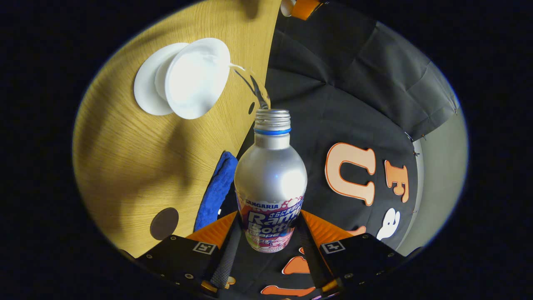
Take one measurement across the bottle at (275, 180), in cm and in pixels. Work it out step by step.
Physical span ≈ 5.5 cm
Edge pixels: (234, 180), (306, 181)
Span in the image = √((306 − 234)² + (181 − 180)²) = 72 px
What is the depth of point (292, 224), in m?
0.120
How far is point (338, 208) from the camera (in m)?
0.494
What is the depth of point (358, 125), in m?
0.548
